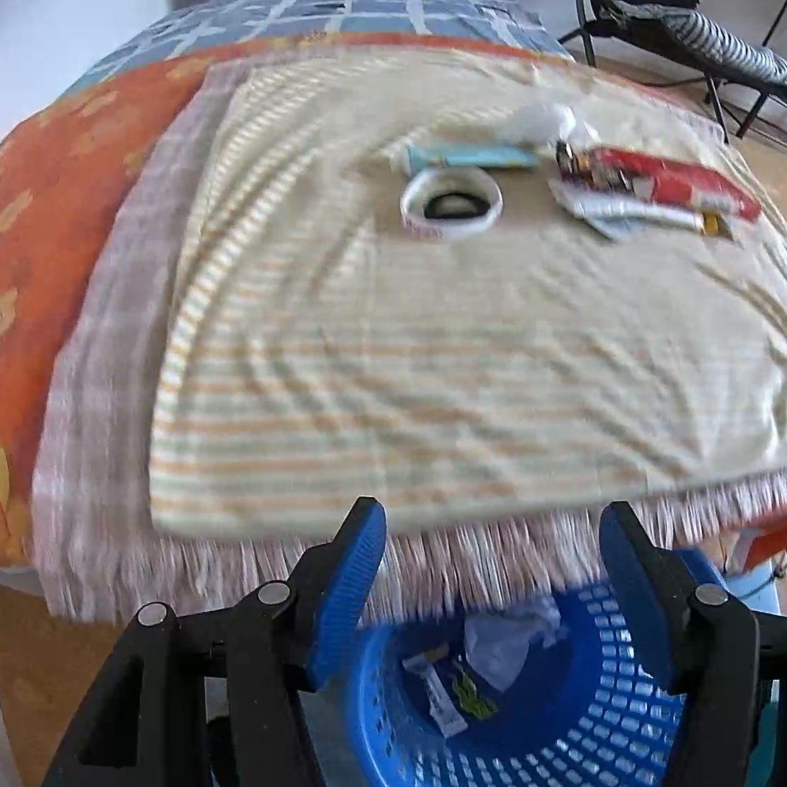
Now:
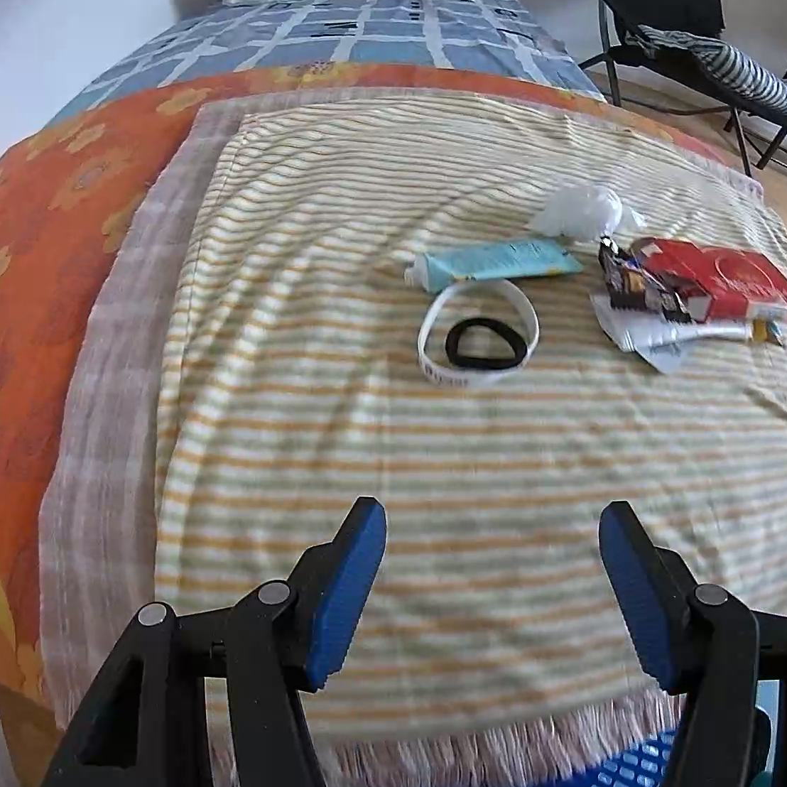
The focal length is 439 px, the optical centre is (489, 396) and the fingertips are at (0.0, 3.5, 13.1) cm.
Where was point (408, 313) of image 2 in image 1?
[392, 191]
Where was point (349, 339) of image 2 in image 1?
[343, 207]
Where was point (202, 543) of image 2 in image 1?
[207, 352]
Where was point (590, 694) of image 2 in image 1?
[563, 497]
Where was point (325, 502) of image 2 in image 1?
[318, 315]
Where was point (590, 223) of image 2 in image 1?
[546, 129]
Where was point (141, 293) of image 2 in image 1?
[163, 195]
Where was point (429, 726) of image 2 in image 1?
[400, 517]
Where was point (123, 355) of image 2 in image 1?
[146, 237]
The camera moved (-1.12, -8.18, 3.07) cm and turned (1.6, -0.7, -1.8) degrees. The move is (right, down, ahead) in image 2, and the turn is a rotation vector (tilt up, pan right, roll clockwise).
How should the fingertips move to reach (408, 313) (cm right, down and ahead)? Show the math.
Match in image 1: (392, 191)
Lens distortion: too large to triangulate
Estimated depth ≈ 22.8 cm
Right of the camera = (x − centre x) × depth / focal length = (408 − 489) × 22.8 / 439 = -4.2 cm
Down from the camera = (y − centre y) × depth / focal length = (313 − 396) × 22.8 / 439 = -4.3 cm
Offset = (right, down, depth) − fingertips = (-4.2, -4.3, 22.8) − (0.0, 3.5, 13.1) = (-4.2, -7.8, 9.7) cm
Would closing now pinch that exact spot? no
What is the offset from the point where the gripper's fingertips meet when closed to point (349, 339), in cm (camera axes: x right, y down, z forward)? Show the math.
Match in image 1: (343, 207)
Lens distortion: too large to triangulate
Estimated depth ≈ 21.2 cm
Right of the camera ≈ -7.0 cm
Down from the camera ≈ -2.9 cm
Offset = (right, down, depth) − fingertips = (-7.0, -2.9, 21.2) − (0.0, 3.5, 13.1) = (-7.0, -6.4, 8.1) cm
Would closing now pinch that exact spot? no
